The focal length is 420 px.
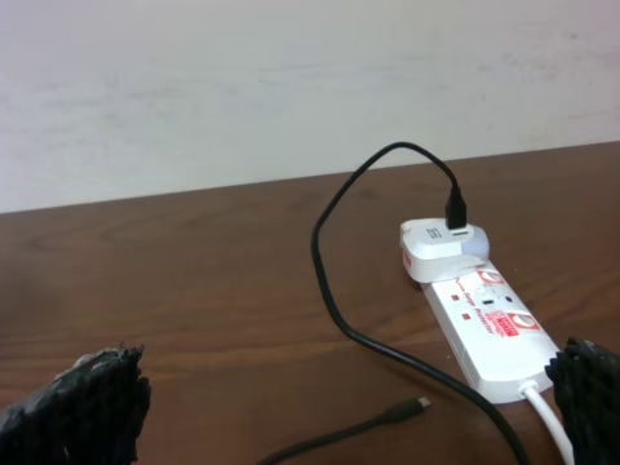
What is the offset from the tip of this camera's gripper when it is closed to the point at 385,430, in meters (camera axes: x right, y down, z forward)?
(0.042, 0.092, 0.168)

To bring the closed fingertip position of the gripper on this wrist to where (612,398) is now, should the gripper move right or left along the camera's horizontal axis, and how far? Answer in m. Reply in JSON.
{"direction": "right", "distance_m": 0.049}

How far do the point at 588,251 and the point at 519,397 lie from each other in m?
0.217

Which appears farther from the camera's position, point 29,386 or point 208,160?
point 208,160

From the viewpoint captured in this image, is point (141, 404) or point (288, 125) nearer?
point (141, 404)

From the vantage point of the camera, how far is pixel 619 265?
0.374 m

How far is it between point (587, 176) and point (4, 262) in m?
0.737

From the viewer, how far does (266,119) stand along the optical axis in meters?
0.581

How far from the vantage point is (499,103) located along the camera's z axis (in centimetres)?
59.3

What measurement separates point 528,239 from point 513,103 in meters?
0.269

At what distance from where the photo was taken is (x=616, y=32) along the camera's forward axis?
0.554 meters

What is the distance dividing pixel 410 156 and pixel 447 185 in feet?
0.311

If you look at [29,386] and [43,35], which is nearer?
[29,386]

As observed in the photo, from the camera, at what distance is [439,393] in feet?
0.925

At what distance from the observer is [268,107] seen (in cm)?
57.5

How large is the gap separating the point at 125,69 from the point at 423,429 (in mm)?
527

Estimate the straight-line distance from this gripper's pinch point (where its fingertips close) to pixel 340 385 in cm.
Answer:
21.8

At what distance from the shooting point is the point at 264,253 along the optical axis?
0.461 metres

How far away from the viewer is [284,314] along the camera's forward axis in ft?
1.222

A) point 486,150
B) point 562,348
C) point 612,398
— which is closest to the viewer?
point 612,398

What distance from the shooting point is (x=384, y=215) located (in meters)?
0.507

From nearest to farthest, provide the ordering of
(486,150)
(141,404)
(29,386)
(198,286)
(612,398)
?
(612,398), (141,404), (29,386), (198,286), (486,150)

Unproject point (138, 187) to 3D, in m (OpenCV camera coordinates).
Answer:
(-0.245, -0.064, 0.618)

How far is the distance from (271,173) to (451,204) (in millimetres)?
334

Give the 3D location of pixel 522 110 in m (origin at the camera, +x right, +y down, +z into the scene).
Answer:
(0.316, -0.182, 0.600)

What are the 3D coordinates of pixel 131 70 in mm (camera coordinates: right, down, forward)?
(-224, -204, 539)

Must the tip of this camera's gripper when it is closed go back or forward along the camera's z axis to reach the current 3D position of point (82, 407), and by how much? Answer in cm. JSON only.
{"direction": "back", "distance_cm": 1.8}
